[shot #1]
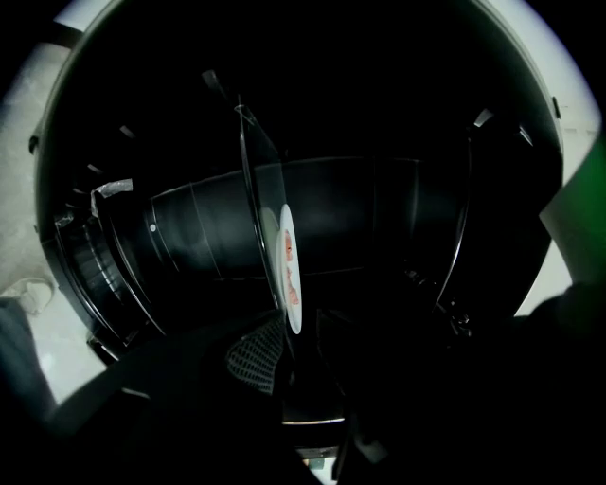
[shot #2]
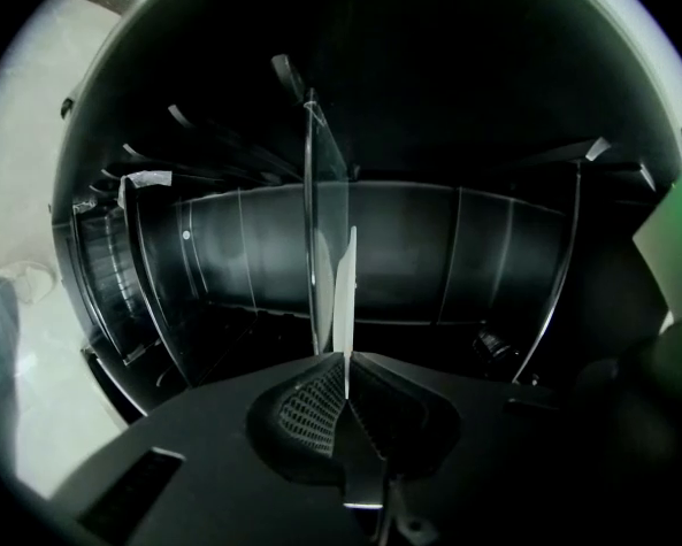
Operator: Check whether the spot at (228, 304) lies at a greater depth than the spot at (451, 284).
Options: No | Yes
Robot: Yes
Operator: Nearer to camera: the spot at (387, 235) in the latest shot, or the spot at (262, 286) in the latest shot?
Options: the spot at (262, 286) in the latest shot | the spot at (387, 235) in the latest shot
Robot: the spot at (387, 235) in the latest shot
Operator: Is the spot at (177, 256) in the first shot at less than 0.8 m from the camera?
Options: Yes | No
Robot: Yes
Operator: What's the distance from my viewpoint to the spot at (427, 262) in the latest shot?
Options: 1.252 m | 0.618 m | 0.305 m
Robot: 0.305 m
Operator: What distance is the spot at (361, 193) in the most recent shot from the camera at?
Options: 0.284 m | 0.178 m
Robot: 0.284 m
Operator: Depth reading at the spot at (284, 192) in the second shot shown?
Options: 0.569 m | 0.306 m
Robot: 0.306 m
